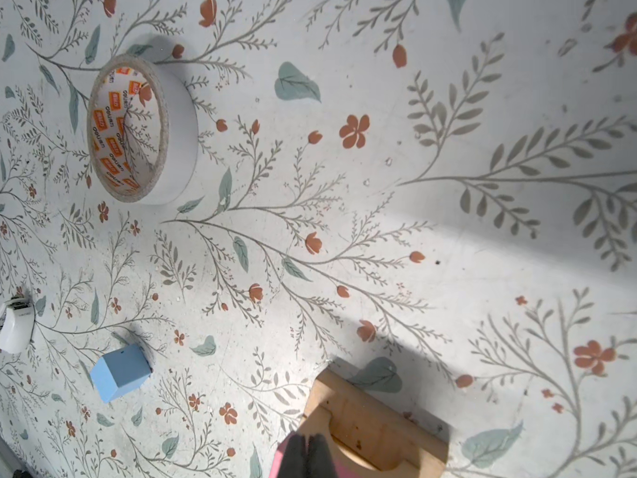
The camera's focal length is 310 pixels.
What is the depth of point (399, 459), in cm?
16.0
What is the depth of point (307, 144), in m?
0.179
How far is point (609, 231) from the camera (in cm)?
12.3
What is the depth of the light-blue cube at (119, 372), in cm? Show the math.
Physical span ≈ 3.4 cm
Edges: (110, 352), (129, 391)
Span in the image = √((129 − 110)² + (391 − 352)²) = 43 px
Depth = focal length × physical span / span in the image = 310 × 3.4 / 43 = 24.5 cm
